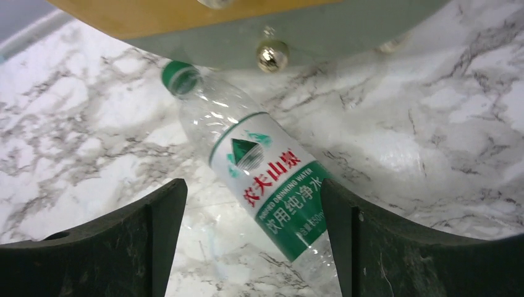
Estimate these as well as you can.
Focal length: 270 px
If a robot used the cap at x=180, y=73's position as its estimate of where the bottle at x=268, y=170 is, which way would that estimate be off in the image, right or left?
Left
If a plate must go to the right of both the cap at x=180, y=73 and the bottle at x=268, y=170 in the image, which one must it go beside, the bottle at x=268, y=170 or the cap at x=180, y=73?
The bottle
Turn the image a quarter turn counterclockwise. Which of the cap at x=180, y=73 or the bottle at x=268, y=170 would then be further right?
The bottle
